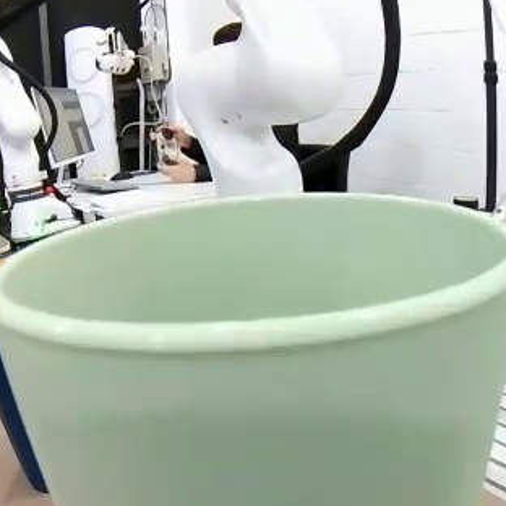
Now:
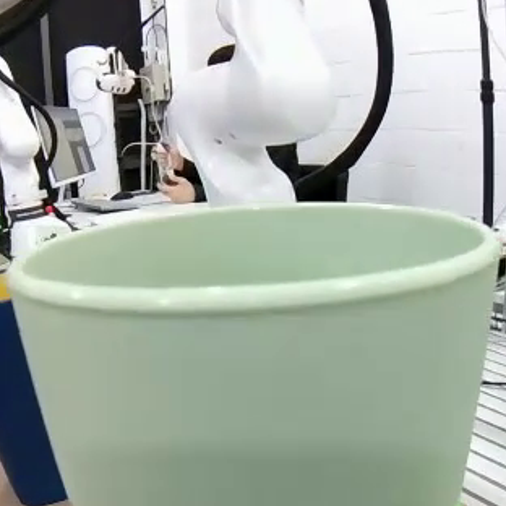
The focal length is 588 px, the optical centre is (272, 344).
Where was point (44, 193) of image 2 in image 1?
[44, 174]
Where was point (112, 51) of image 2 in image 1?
[111, 31]
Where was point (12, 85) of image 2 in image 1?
[11, 66]
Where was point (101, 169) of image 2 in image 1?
[100, 149]
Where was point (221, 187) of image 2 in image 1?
[226, 167]
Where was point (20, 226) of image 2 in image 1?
[20, 207]
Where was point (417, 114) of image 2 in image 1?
[419, 94]
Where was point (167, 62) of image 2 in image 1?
[166, 42]
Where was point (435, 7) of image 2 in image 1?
out of view
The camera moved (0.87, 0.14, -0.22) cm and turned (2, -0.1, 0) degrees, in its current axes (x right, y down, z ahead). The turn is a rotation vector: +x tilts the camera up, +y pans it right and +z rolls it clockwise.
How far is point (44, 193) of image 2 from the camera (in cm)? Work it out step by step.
In image 1: (44, 174)
Lens distortion: too large to triangulate
Depth ≈ 166.2 cm
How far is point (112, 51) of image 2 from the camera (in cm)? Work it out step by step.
In image 1: (111, 31)
Lens distortion: too large to triangulate
Depth ≈ 279.8 cm
